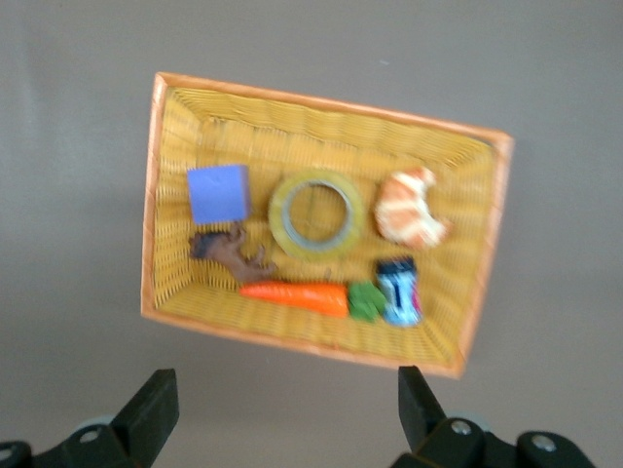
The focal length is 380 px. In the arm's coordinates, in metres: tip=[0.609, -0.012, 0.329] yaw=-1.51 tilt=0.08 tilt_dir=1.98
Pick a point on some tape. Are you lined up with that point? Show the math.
Tape: at (297, 246)
Where the gripper would land: (320, 250)
Offset right in the picture ≈ -0.028 m
Offset up in the picture ≈ 0.006 m
Picture right, in the arm's axes = (cos(yaw), sin(yaw)) = (cos(-1.51), sin(-1.51)) = (0.061, -0.998)
Picture up, in the arm's axes = (-sin(yaw), cos(yaw)) = (0.998, 0.061)
Move = offset right × picture right + offset up × picture up = -0.028 × (0.061, -0.998) + 0.006 × (0.998, 0.061) = (0.004, 0.028) m
Target = tip + move = (0.609, -0.012) + (0.004, 0.028) = (0.613, 0.016) m
Length of the move = √(0.004² + 0.028²) = 0.028 m
Lined up (within 0.02 m)? 0.028 ≥ 0.02, so no
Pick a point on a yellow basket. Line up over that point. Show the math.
Yellow basket: at (208, 122)
Where the gripper would land: (320, 250)
Offset right in the picture ≈ -0.133 m
Offset up in the picture ≈ 0.154 m
Picture right, in the arm's axes = (cos(yaw), sin(yaw)) = (cos(-1.51), sin(-1.51)) = (0.061, -0.998)
Picture up, in the arm's axes = (-sin(yaw), cos(yaw)) = (0.998, 0.061)
Move = offset right × picture right + offset up × picture up = -0.133 × (0.061, -0.998) + 0.154 × (0.998, 0.061) = (0.146, 0.142) m
Target = tip + move = (0.609, -0.012) + (0.146, 0.142) = (0.755, 0.130) m
Length of the move = √(0.146² + 0.142²) = 0.204 m
Lined up before the move (within 0.02 m)? 0.204 ≥ 0.02, so no
